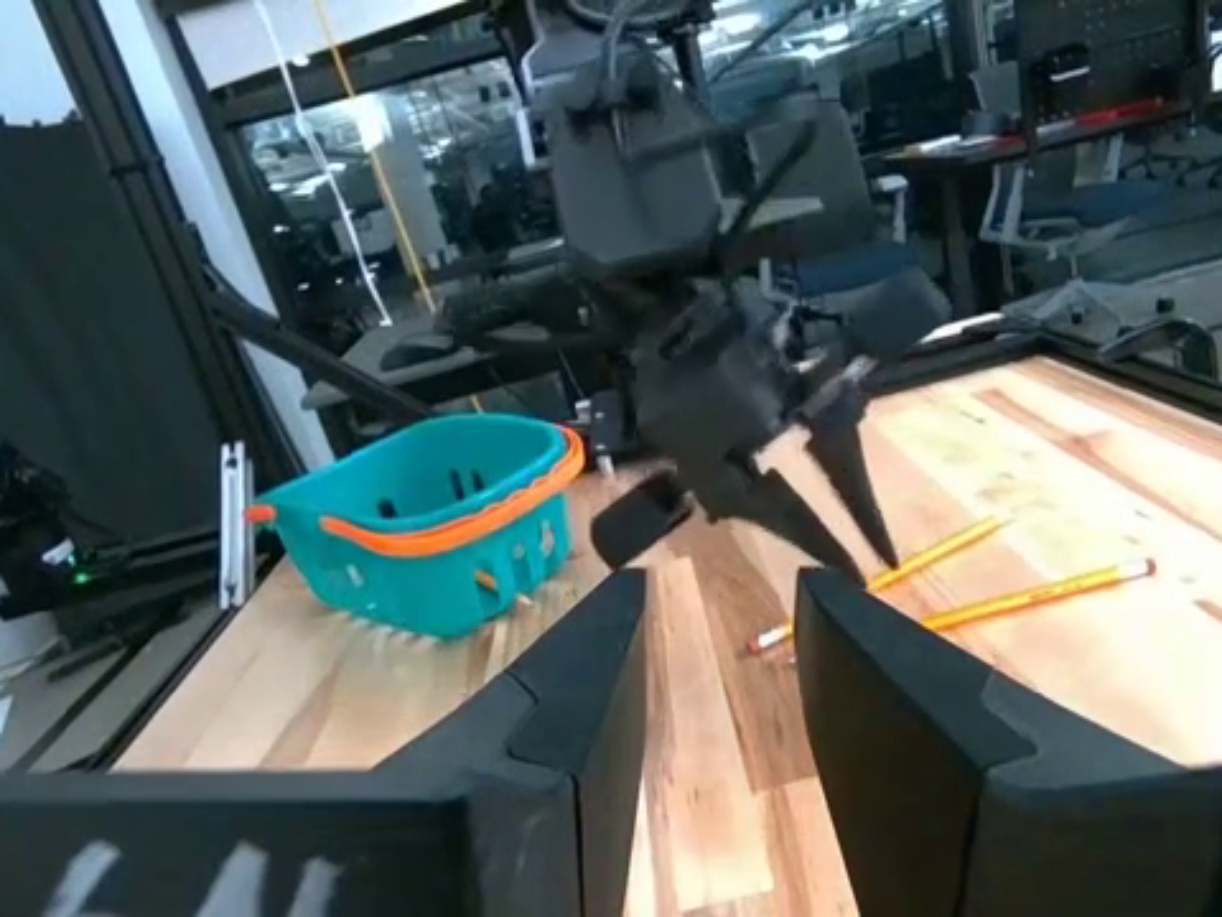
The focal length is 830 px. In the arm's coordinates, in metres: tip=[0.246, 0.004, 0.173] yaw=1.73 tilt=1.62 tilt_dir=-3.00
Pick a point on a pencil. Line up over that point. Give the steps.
Pencil: at (1080, 584)
Spot straight below the gripper: below the image
Gap right in the image ≈ 0.171 m
Gap up in the image ≈ 0.276 m
Image right, in the arm's axes = (cos(yaw), sin(yaw)) = (cos(1.73), sin(1.73)) = (-0.159, 0.987)
Image up, in the arm's axes = (-sin(yaw), cos(yaw)) = (-0.987, -0.159)
Move = gap right · image right + gap up · image up = 0.171 · (-0.159, 0.987) + 0.276 · (-0.987, -0.159) = (-0.300, 0.125) m
New position = tip + move = (0.246, 0.004) + (-0.300, 0.125) = (-0.054, 0.129) m
Distance to move = √((-0.300)² + 0.125²) = 0.325 m
Lined up before moving (within 0.02 m)? 0.325 ≥ 0.02, so no
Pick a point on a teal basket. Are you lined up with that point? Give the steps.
Teal basket: at (408, 559)
Spot straight below the gripper: below the image
Gap right in the image ≈ -0.181 m
Gap up in the image ≈ 0.342 m
Image right, in the arm's axes = (cos(yaw), sin(yaw)) = (cos(1.73), sin(1.73)) = (-0.159, 0.987)
Image up, in the arm's axes = (-sin(yaw), cos(yaw)) = (-0.987, -0.159)
Move = gap right · image right + gap up · image up = -0.181 · (-0.159, 0.987) + 0.342 · (-0.987, -0.159) = (-0.309, -0.233) m
New position = tip + move = (0.246, 0.004) + (-0.309, -0.233) = (-0.063, -0.229) m
Distance to move = √((-0.309)² + (-0.233)²) = 0.387 m
Lined up (within 0.02 m)? 0.387 ≥ 0.02, so no
